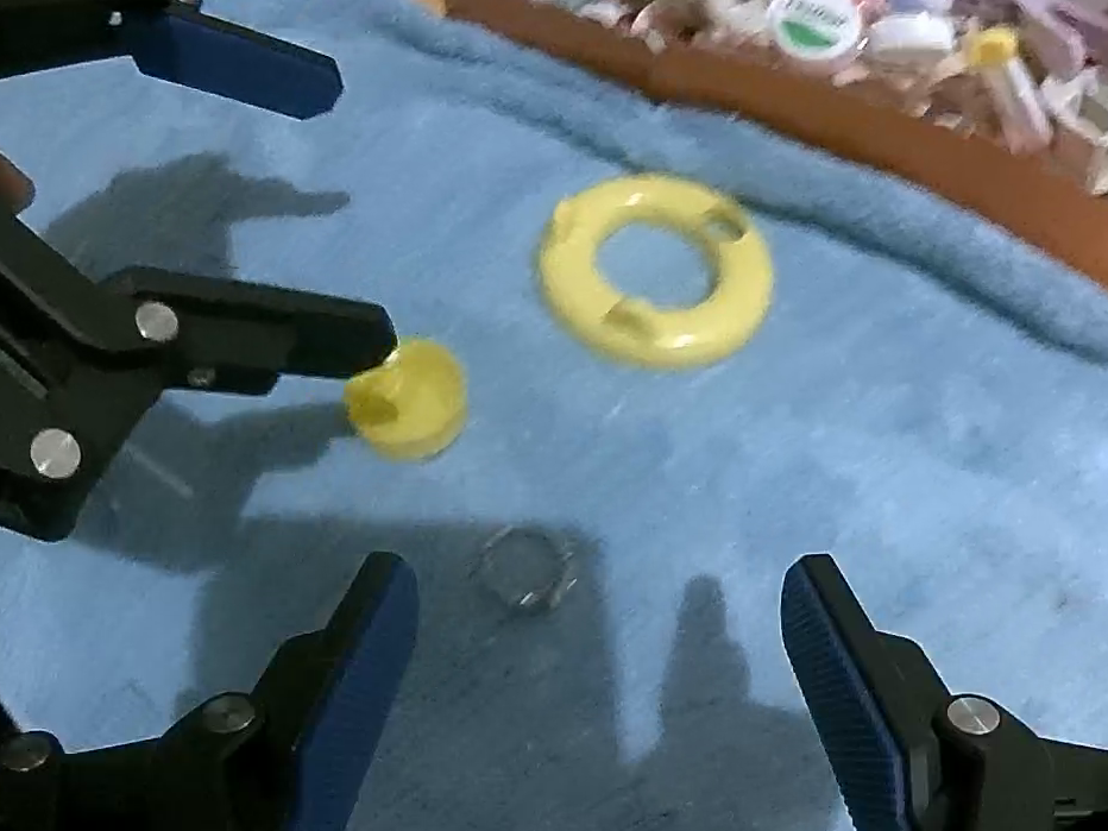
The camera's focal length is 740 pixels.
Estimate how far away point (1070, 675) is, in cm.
14.7
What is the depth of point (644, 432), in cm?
18.6
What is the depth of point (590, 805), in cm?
13.6
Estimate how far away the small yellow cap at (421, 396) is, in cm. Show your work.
Actual span: about 3.0 cm
Opposite edges: (365, 439), (461, 366)
Span in the image = sqrt((461 - 365)^2 + (439 - 366)^2) = 121 px
Distance from the camera = focal length * actual span / span in the image = 740 * 3.0 / 121 = 18.3 cm
